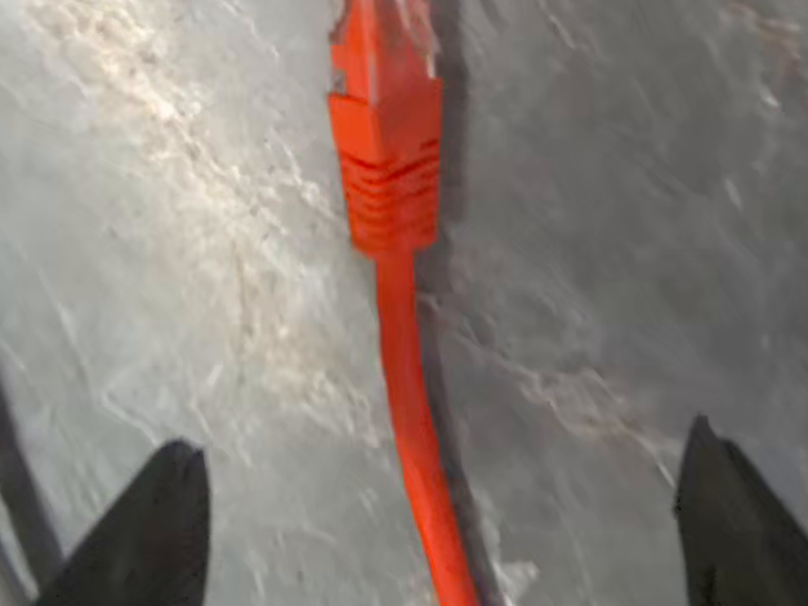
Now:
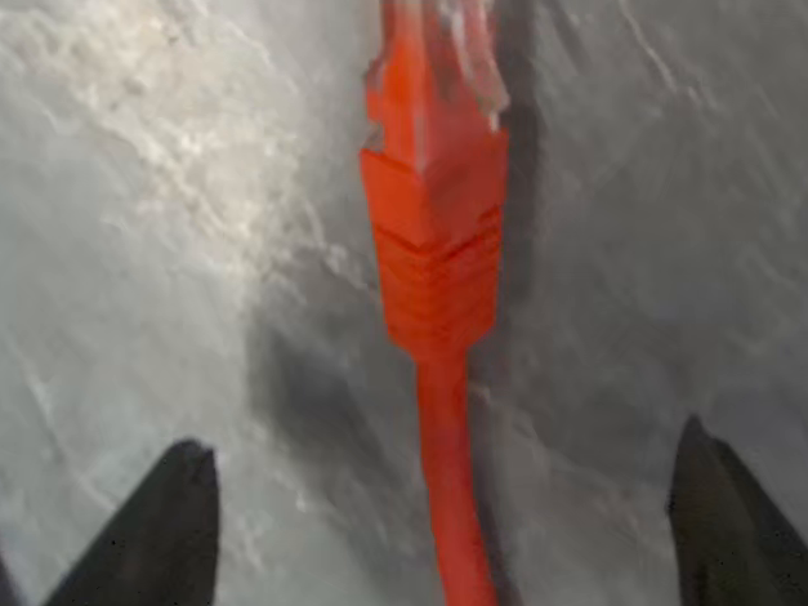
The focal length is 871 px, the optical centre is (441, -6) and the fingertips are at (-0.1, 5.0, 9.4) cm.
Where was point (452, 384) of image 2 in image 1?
[404, 286]
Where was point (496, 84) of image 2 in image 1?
[431, 38]
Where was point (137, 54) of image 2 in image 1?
[150, 30]
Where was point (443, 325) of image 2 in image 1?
[394, 230]
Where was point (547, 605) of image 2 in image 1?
[486, 483]
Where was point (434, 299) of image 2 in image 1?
[386, 209]
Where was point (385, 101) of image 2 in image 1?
[346, 52]
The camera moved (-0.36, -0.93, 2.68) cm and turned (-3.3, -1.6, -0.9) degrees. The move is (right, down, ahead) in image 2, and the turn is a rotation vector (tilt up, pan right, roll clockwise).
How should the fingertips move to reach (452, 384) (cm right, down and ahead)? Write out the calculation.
Same point in image 1: (404, 286)
Lens distortion: small
Without the rotation = (404, 286) rotated by (3.3, 1.6, 0.9) degrees = (425, 231)
Disparity in y = 231 - 384 = -153 px
Pixels from centre = 231 - (-6) = 237 px
Depth = (focal length * move down - pixels from centre * move ahead) / disparity = (871 * (-0.93) - 237 * 2.68) / (-153) = (-810.03 - 635.16) / (-153) = -1445.19 / (-153) = 9.4 cm
Right of the camera ≈ 0.1 cm
Down from the camera ≈ 4.0 cm
From the fingertips = (right, down, depth) - fingertips = (0.1, 4.0, 9.4) - (-0.1, 5.0, 9.4) = (0.2, -1.0, 0.0) cm
Between the fingers? yes
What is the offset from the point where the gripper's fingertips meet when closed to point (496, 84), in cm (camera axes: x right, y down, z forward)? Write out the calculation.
Same point in image 1: (431, 38)
Lens distortion: small
Without the rotation = (431, 38) rotated by (3.3, 1.6, 0.9) degrees = (455, -12)
Disparity in y = -12 - 84 = -96 px
Pixels from centre = -12 - (-6) = -6 px
Depth = (focal length * move down - pixels from centre * move ahead) / disparity = (871 * (-0.93) - (-6) * 2.68) / (-96) = (-810.03 - (-16.08)) / (-96) = -793.95 / (-96) = 8.3 cm
Right of the camera = (x - centre x) * depth / focal length = (496 - 441) * 8.3 / 871 = 0.5 cm
Down from the camera = (y - centre y) * depth / focal length = (84 - (-6)) * 8.3 / 871 = 0.9 cm
From the fingertips = (right, down, depth) - fingertips = (0.5, 0.9, 8.3) - (-0.1, 5.0, 9.4) = (0.6, -4.1, -1.1) cm
Between the fingers? no
